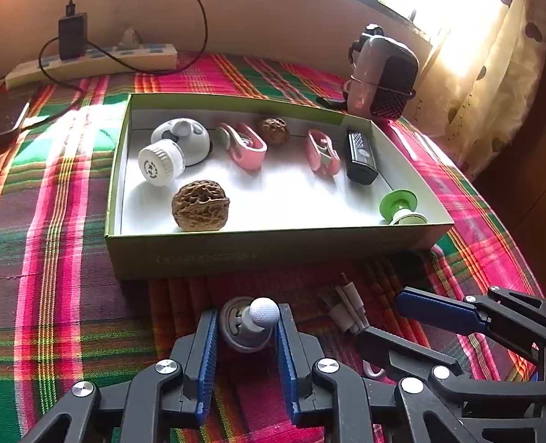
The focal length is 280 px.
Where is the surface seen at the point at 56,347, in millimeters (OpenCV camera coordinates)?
(-98, 56, 89)

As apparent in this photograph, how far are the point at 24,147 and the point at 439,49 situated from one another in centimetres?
90.9

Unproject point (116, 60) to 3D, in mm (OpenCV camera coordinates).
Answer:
(-197, -218, 279)

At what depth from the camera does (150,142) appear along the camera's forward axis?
19.7 centimetres

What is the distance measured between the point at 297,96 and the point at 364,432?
1.297 ft

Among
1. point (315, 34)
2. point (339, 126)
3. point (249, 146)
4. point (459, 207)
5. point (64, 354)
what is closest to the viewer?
point (64, 354)

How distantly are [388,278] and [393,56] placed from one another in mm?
294

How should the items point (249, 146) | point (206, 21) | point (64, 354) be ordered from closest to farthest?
1. point (64, 354)
2. point (249, 146)
3. point (206, 21)

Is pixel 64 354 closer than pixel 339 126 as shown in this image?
Yes

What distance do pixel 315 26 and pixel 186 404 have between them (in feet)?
2.02

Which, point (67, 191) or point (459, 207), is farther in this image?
point (459, 207)

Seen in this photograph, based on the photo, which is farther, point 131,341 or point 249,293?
point 249,293

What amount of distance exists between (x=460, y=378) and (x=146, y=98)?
0.849 ft

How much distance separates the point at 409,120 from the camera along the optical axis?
2.418 ft

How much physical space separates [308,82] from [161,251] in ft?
1.42

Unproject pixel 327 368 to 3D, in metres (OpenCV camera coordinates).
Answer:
(0.018, 0.044, 0.075)

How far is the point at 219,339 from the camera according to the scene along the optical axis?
0.12 m

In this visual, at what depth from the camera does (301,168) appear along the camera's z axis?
0.23m

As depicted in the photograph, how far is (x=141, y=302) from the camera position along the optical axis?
119 millimetres

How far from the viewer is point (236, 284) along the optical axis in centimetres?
14.2

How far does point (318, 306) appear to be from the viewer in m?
0.15

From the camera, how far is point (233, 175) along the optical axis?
0.653ft

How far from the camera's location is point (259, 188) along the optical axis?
19.7cm
